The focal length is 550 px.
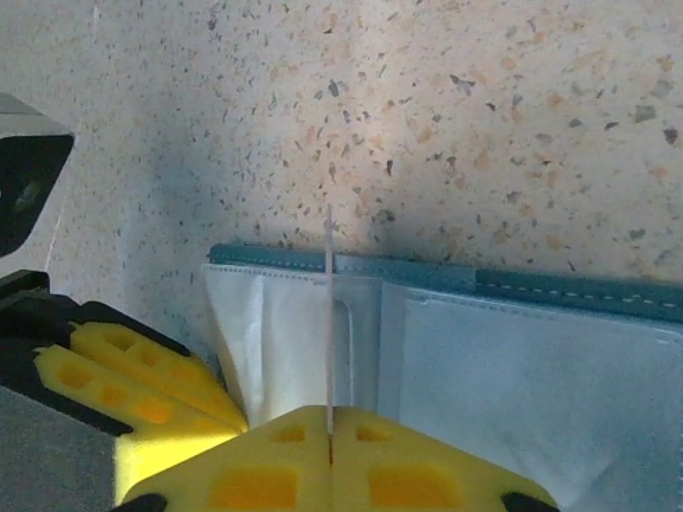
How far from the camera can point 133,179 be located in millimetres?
239

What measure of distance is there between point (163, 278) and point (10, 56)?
0.303 m

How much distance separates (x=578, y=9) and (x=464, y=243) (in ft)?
0.160

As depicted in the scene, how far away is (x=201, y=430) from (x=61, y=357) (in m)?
0.044

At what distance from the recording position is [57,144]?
0.147 m

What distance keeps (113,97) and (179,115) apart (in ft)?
0.233

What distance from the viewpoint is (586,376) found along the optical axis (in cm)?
9.1

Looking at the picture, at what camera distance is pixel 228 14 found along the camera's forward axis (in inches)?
6.99

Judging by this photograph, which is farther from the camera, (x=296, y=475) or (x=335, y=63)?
(x=335, y=63)

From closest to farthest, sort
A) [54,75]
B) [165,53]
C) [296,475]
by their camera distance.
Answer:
[296,475] → [165,53] → [54,75]

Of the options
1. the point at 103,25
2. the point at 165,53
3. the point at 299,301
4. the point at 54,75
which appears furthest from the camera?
the point at 54,75

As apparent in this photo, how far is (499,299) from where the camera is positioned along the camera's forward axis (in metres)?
0.105

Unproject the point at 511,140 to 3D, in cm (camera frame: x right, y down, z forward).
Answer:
(3.3, -2.3, 10.7)

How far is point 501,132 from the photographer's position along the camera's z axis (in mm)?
108

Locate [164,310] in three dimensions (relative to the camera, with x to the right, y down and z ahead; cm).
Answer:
(-7.3, 2.2, 22.1)

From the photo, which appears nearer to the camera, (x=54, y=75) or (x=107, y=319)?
(x=107, y=319)

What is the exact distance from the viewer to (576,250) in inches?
3.89

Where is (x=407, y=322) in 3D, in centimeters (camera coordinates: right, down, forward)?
(1.4, 1.4, 11.7)

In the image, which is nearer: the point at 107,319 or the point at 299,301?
the point at 299,301

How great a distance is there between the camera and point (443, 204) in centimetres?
11.9

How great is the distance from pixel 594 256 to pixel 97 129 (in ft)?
0.822

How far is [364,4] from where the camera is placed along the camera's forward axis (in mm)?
133

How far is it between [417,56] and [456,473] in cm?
9.0
